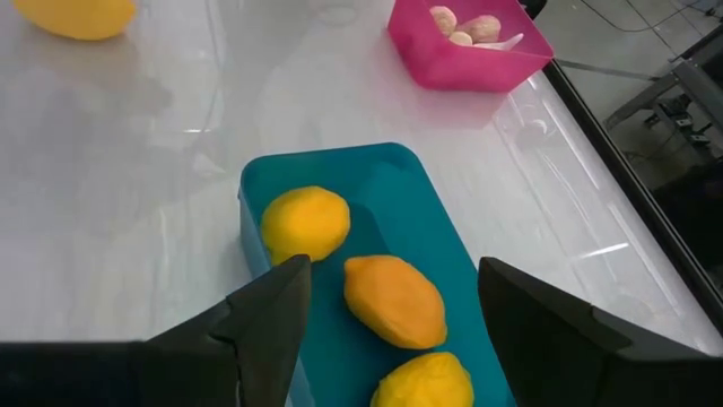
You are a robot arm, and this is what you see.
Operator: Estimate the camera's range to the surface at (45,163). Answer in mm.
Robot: 227 mm
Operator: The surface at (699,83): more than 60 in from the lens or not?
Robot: Yes
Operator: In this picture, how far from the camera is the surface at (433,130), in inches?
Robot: 15.6 in
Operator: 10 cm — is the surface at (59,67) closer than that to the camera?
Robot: No
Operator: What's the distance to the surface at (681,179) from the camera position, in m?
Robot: 1.995 m
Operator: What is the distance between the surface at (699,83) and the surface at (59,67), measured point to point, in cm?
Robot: 287.8 cm
